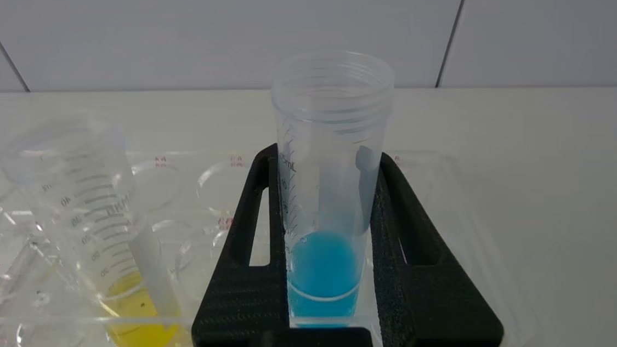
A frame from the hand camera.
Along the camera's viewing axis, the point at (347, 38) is 0.309 m out.
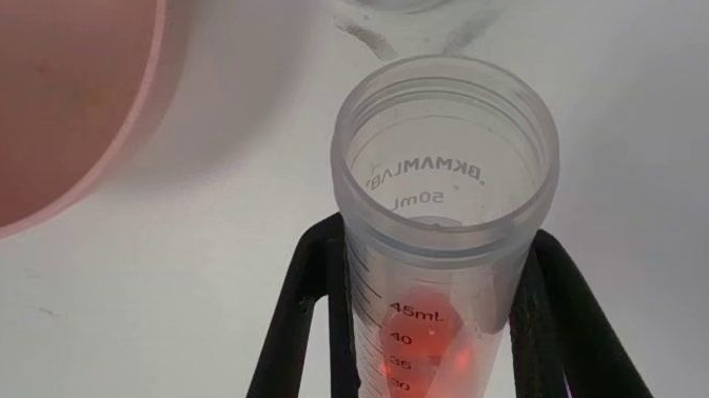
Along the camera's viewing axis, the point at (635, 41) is 0.244 m out.
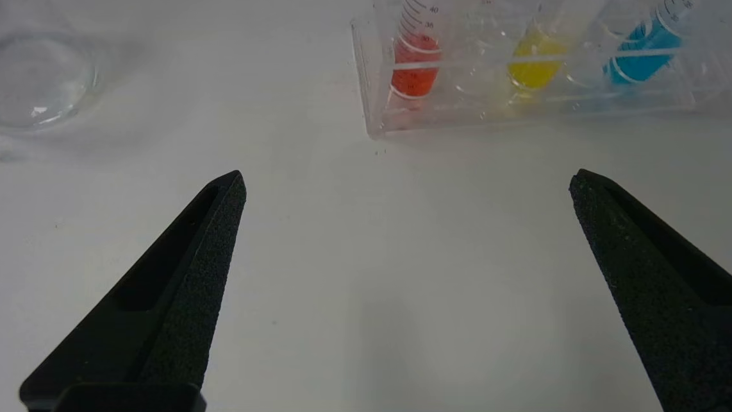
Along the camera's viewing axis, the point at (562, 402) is 0.229 m out.
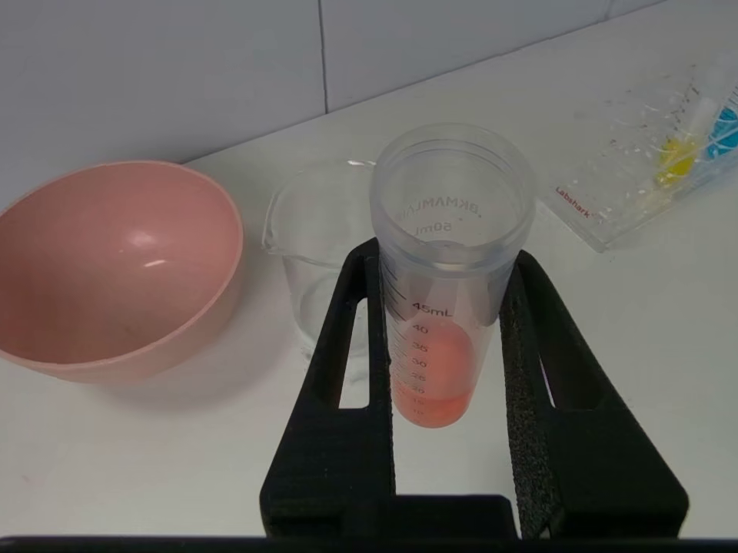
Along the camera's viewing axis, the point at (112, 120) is 0.380 m out.
